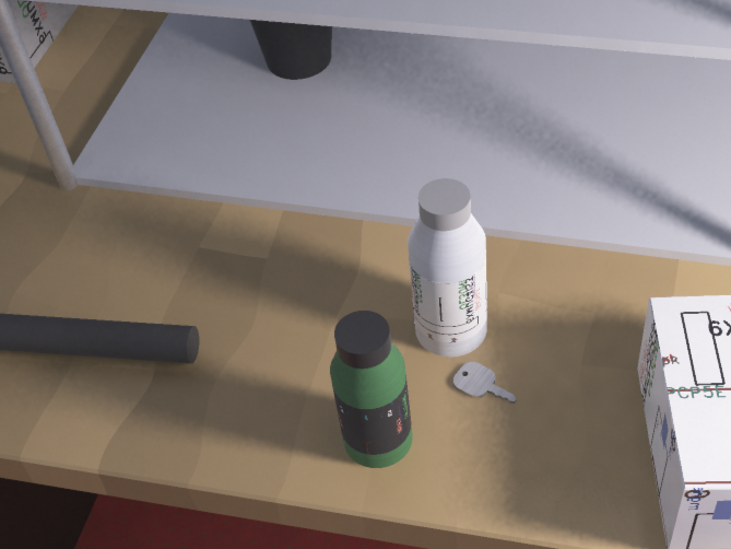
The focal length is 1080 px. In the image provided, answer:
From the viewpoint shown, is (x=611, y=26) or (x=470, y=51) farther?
(x=470, y=51)

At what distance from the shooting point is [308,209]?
786 millimetres

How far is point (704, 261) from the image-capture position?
72.2 centimetres

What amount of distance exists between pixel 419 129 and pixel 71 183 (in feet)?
0.881

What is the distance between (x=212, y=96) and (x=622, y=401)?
0.422 m

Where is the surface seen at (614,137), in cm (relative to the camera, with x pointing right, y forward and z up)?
(18.6, 80.2, 10.3)

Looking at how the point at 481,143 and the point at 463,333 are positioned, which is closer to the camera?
the point at 463,333

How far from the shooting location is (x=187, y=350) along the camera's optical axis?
68.9 centimetres

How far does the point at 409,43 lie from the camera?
902 mm

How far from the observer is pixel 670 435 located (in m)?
0.566

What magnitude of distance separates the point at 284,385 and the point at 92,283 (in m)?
0.172

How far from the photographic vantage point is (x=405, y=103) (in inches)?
33.47

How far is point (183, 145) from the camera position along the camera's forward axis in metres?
0.840

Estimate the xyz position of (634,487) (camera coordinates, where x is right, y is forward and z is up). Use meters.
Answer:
(0.155, 0.615, -0.122)

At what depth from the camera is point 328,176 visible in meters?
0.802

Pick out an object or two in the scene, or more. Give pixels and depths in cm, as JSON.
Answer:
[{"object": "bottle", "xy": [448, 270], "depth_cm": 62.8}, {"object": "key", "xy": [479, 383], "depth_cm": 67.0}]

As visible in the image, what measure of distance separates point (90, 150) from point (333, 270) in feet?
0.775

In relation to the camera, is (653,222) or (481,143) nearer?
(653,222)
